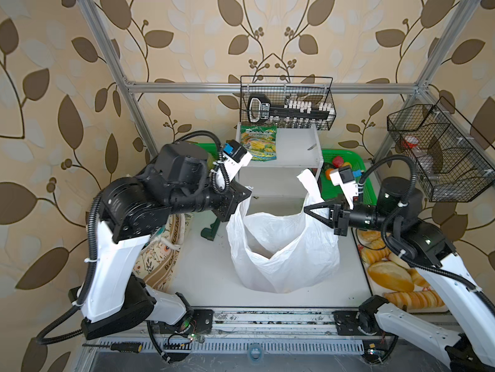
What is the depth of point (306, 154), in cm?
78.2
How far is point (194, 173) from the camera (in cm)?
34.8
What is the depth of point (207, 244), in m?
0.933
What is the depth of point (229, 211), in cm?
42.6
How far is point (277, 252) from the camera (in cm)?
57.6
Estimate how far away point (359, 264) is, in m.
0.875
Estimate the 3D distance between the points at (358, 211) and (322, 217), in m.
0.083
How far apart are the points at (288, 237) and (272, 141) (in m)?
0.342
